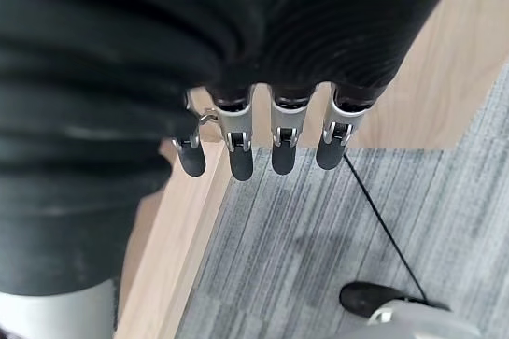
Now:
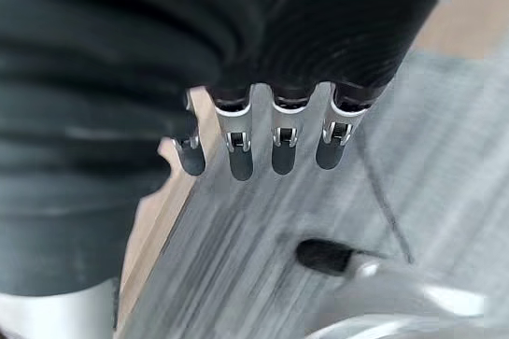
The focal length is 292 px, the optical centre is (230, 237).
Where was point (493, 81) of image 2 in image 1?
[471, 153]
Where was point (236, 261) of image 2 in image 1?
out of view
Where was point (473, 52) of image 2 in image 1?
[439, 141]
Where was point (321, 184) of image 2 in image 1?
[315, 275]
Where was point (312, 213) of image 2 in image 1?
[311, 306]
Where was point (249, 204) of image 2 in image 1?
[248, 301]
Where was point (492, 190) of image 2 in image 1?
[495, 266]
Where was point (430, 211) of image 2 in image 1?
[433, 295]
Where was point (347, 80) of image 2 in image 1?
on the gripper
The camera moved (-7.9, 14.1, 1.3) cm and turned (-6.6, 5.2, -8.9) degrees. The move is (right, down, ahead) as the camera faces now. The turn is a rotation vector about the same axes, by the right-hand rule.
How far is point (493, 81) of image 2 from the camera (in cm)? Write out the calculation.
In image 1: (471, 153)
Lens distortion: small
With the camera's turn undone = (471, 153) rotated by (6.6, -5.2, 8.9) degrees = (448, 158)
Shift in y = 158 - 81 = 77 px
Pixels from centre = 158 - 237 = -79 px
Depth = (focal length * move down - pixels from centre * move ahead) / shift = (292 * 14.1 - (-79) * 1.3) / 77 = (4117.2 - (-102.7)) / 77 = 4219.9 / 77 = 54.8 cm
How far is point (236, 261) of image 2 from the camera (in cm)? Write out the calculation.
In image 1: out of view, so can't triangulate
Estimated depth ~ 65.2 cm
